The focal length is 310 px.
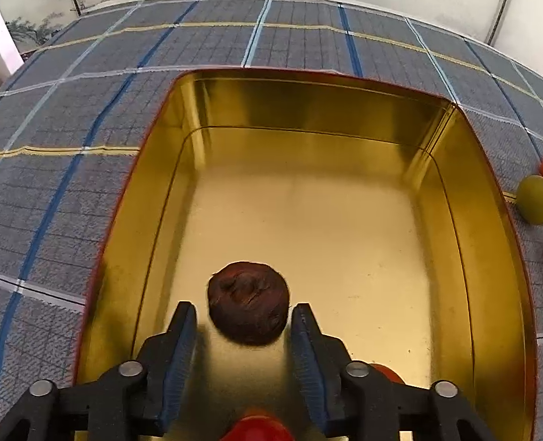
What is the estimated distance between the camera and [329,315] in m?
0.141

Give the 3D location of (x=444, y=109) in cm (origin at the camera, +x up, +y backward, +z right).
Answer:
(7.0, -16.1, 11.0)

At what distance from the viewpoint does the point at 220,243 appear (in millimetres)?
158

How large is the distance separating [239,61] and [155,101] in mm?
87

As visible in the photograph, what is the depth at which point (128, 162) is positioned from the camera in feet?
0.607

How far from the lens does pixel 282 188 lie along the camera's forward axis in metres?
0.177

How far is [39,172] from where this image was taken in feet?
0.592

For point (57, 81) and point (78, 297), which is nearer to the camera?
point (78, 297)

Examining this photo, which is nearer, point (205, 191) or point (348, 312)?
point (348, 312)

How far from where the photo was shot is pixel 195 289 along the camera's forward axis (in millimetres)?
144

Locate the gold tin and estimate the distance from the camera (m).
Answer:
(485, 203), 0.135 m

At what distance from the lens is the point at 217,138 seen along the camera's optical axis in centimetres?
19.2

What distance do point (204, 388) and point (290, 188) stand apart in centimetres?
11.7

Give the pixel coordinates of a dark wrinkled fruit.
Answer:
(248, 310)

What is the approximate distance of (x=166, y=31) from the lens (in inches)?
11.57

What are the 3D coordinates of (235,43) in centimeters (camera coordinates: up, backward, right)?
(18.0, -27.2, -3.2)

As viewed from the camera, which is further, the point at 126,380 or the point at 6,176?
the point at 6,176

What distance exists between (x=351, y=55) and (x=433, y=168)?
6.01 inches

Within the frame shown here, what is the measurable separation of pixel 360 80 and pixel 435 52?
24.7 cm
